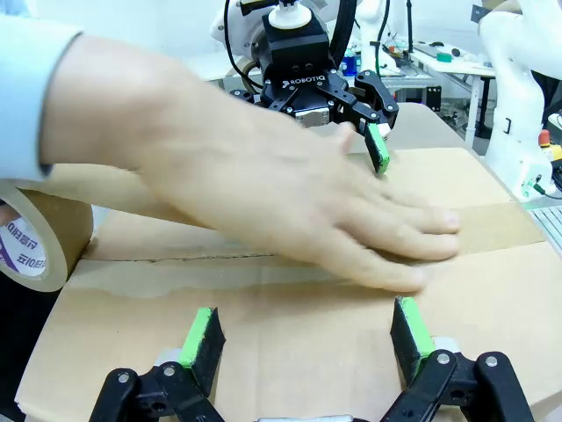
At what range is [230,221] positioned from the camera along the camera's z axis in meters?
0.139

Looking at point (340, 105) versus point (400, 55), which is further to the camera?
point (400, 55)

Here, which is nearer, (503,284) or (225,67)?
(503,284)

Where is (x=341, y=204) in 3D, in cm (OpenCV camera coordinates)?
(3.0, -0.6, 15.8)

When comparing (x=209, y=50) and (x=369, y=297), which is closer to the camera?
(x=369, y=297)

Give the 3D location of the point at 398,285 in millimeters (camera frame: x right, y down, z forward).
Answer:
(62, 37, 158)

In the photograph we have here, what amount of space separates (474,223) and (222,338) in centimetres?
18.0

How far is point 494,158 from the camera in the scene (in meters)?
0.575

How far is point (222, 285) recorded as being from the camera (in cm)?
17.6

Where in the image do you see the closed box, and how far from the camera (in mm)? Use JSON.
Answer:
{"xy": [263, 324], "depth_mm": 145}

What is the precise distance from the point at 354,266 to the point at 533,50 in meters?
0.586

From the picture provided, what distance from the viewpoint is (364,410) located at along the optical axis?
0.340ft

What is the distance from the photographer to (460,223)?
0.197 m

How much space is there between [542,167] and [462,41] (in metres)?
2.746

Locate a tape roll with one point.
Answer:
(34,238)

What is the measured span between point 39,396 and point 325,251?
166 mm

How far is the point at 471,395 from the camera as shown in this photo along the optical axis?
3.15 inches

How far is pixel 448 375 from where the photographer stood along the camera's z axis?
0.259 feet

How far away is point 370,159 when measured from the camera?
0.278m
